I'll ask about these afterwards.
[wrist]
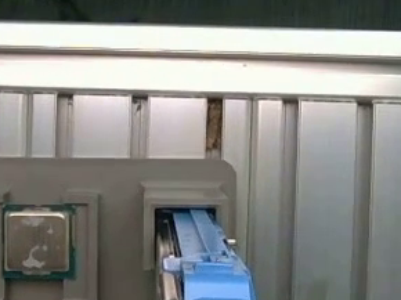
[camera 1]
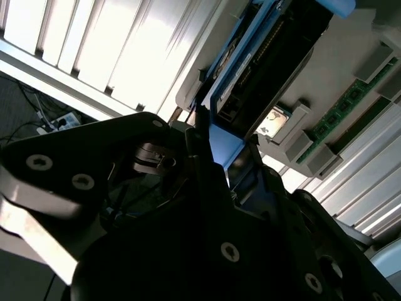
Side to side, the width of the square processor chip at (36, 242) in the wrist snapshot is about 35mm.
